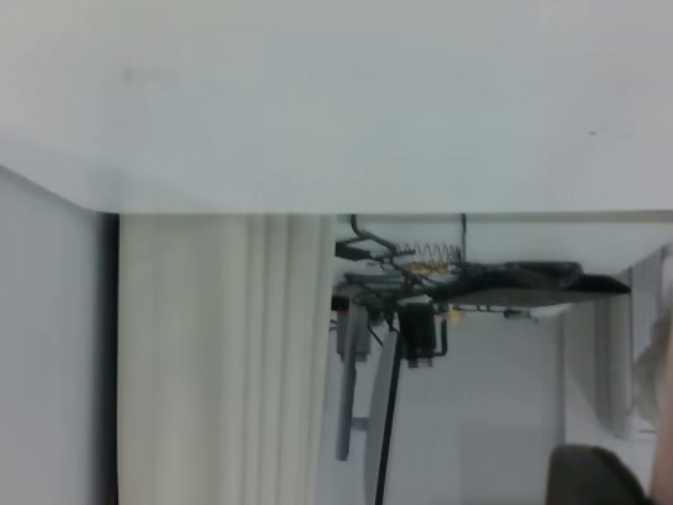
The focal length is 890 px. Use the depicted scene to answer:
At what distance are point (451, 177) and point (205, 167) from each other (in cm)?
16.7

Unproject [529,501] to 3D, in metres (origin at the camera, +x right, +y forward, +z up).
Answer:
(0.596, 2.784, -0.773)

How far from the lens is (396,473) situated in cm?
279.3

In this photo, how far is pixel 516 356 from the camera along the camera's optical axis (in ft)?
9.176

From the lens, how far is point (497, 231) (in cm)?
125.9

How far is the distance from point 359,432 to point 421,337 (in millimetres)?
281

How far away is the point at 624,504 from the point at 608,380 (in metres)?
2.640

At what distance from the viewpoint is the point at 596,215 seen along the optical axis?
113.5cm

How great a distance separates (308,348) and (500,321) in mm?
2030

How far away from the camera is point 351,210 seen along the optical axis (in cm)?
72.8

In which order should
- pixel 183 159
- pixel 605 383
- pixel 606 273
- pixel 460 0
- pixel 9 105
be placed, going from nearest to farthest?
pixel 460 0 → pixel 9 105 → pixel 183 159 → pixel 606 273 → pixel 605 383

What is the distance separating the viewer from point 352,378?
217.6cm

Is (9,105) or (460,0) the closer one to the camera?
(460,0)

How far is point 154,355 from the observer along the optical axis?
31.32 inches

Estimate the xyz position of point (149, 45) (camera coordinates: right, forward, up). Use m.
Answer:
(-0.084, 0.398, 0.093)

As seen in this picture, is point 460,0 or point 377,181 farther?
point 377,181

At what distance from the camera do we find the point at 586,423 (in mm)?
2790

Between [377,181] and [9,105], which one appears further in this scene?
[377,181]

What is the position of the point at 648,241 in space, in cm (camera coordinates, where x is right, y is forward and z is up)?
(43.0, 125.4, 1.5)

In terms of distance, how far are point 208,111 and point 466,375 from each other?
241.3 cm

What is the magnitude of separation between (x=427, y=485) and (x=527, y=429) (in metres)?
0.358

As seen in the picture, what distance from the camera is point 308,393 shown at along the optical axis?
2.777ft

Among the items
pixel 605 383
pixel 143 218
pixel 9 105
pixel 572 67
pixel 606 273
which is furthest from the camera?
pixel 605 383
